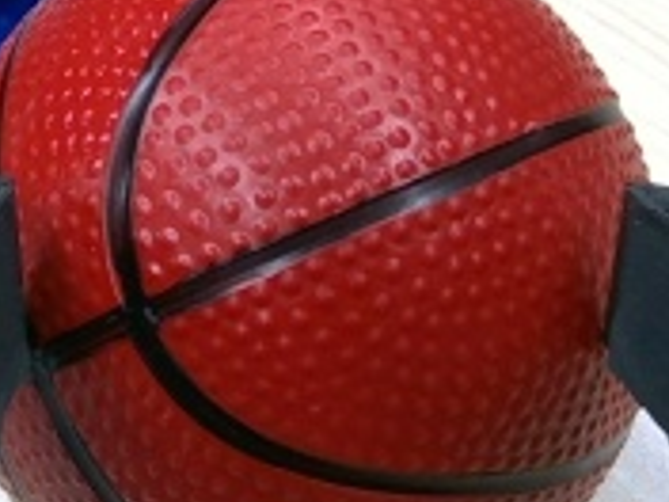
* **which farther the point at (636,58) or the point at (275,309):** the point at (636,58)
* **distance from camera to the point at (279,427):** 86 millimetres
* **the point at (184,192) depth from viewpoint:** 84 millimetres
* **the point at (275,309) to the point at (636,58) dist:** 219 millimetres
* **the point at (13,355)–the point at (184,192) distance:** 25 millimetres
